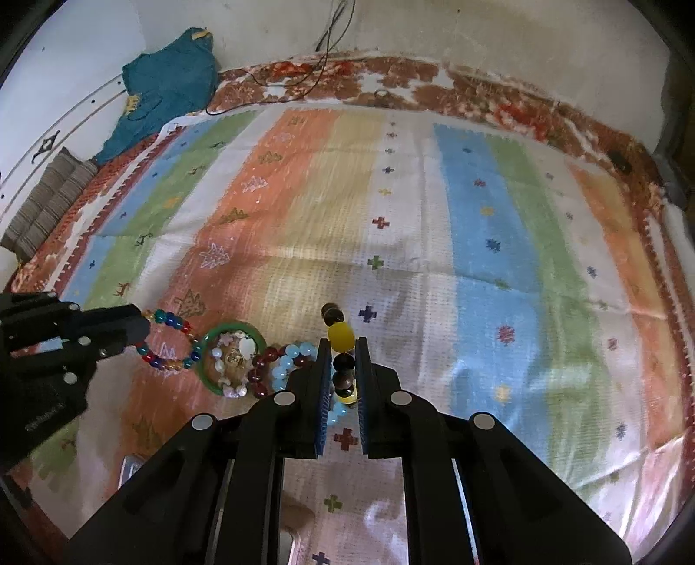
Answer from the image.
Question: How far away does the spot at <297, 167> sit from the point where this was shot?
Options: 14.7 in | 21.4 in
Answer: 14.7 in

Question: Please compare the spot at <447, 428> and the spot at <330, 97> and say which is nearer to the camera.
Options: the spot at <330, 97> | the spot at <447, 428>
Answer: the spot at <447, 428>

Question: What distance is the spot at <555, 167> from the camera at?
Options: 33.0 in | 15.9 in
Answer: 15.9 in

